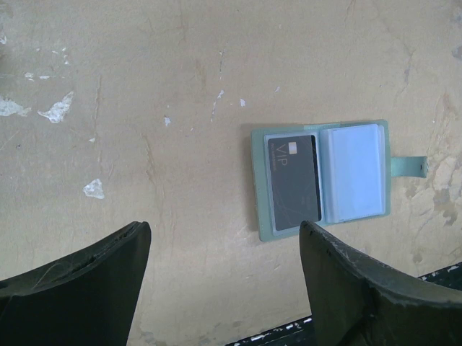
Input: What's the straight-line gap from fingertip to the black VIP card at column 293, row 165?
Output: roughly 15.8 cm
